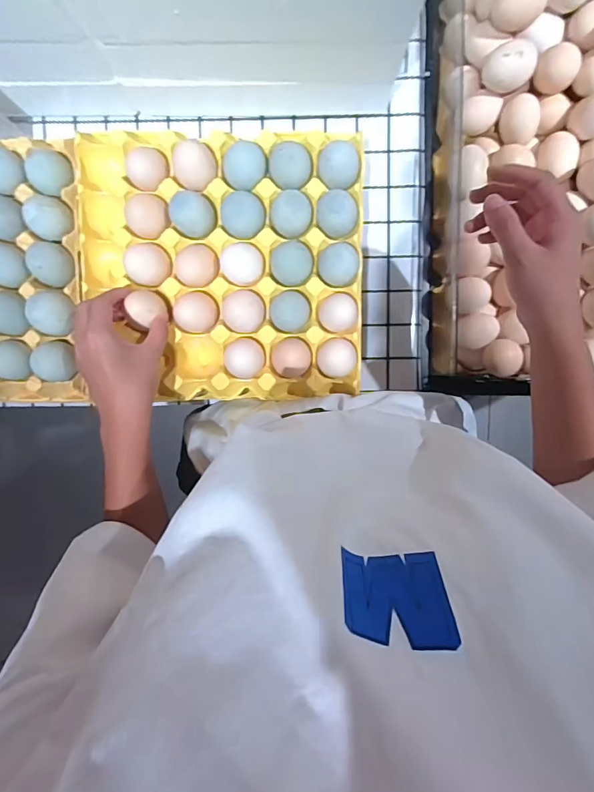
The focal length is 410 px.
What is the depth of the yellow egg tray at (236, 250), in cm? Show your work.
Edges: (80, 266), (361, 266)
Actual span ≈ 30.1 cm
Span in the image = 361 − 80 = 281 px
Distance from the camera = focal length × actual span / span in the image = 410 × 30.1 / 281 = 43.9 cm
